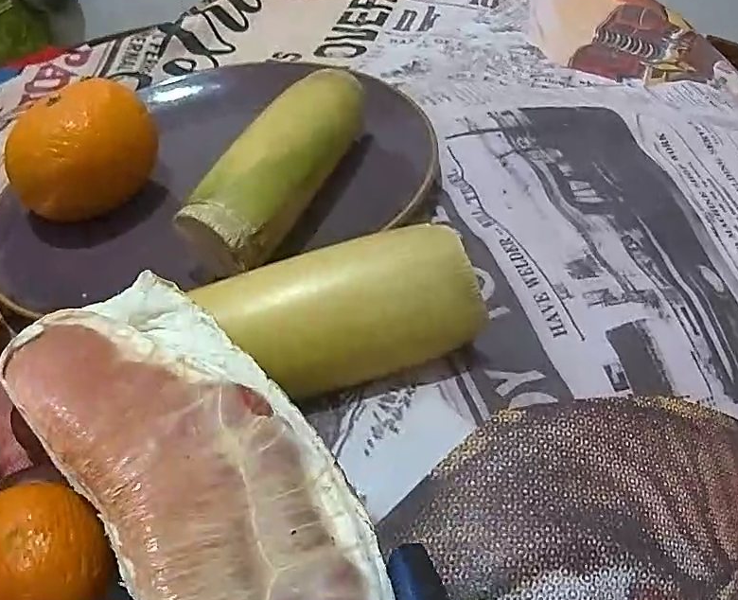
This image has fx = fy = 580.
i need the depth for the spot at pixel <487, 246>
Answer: Maybe 19.5 cm.
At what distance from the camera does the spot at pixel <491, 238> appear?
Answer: About 19.8 cm.
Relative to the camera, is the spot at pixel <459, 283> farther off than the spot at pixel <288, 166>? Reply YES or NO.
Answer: NO
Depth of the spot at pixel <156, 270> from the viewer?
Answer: I'd say 20.2 cm.
